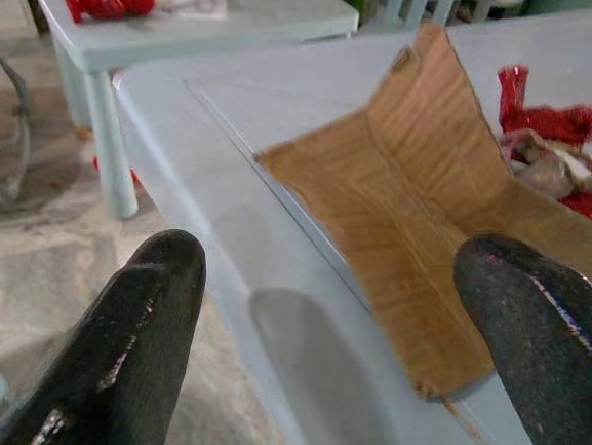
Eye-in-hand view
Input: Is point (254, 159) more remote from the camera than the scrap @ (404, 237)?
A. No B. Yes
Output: B.
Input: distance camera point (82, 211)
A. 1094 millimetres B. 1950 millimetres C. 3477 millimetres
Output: A.
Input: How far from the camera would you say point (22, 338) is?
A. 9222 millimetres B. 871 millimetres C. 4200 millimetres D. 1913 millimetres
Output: B.
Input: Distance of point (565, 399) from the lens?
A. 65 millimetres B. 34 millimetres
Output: A.
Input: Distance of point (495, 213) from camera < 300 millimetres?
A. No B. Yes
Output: B.
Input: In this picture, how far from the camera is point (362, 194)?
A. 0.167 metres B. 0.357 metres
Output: A.
